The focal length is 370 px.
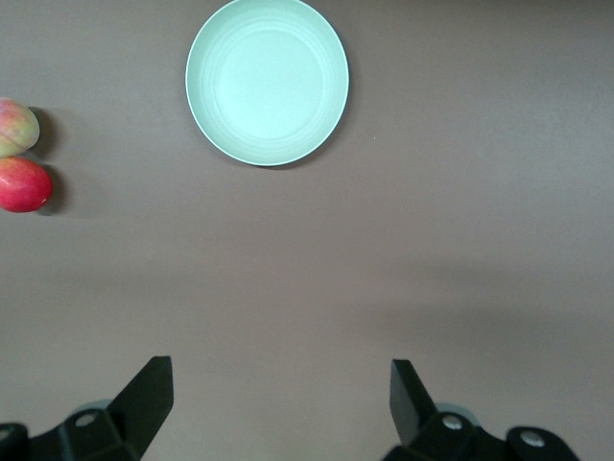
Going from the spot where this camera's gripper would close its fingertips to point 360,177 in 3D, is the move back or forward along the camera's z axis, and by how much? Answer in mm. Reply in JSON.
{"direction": "forward", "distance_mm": 380}

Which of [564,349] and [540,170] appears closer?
[540,170]

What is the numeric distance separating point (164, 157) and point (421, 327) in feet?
1.547

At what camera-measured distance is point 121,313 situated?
23.85 inches

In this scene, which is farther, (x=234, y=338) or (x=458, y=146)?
(x=234, y=338)

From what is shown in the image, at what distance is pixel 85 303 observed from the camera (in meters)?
0.607

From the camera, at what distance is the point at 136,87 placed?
1.785 feet

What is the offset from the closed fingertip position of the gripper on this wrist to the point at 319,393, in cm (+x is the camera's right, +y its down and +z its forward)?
(2.8, 20.4, 44.2)

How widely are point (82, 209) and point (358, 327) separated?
471 mm

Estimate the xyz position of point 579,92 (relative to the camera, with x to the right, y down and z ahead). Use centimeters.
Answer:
(37.2, -19.1, 50.5)

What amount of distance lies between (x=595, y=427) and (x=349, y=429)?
1.270 feet

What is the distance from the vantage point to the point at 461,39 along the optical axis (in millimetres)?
504

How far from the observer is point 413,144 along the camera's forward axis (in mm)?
531

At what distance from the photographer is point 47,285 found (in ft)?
1.988

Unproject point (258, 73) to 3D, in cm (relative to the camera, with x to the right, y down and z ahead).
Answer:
(-7.3, -22.6, 52.7)

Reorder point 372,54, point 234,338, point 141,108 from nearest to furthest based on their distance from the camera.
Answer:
point 372,54 < point 141,108 < point 234,338

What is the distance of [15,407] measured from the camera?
2.127 feet

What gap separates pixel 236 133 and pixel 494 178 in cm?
37.8

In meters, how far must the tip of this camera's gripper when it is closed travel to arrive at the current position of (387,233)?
0.415

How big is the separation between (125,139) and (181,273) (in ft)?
0.724

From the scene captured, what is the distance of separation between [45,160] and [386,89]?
0.529 m

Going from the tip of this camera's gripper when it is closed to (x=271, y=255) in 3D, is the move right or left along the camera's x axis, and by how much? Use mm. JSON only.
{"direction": "left", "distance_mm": 48}

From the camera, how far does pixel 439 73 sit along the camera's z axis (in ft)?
1.683

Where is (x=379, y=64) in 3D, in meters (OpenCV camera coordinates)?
(0.098, -0.233, 0.516)

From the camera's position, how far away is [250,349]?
0.601 m

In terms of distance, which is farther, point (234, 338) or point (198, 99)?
point (234, 338)

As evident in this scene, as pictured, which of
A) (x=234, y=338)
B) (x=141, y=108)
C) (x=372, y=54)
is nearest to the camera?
(x=372, y=54)
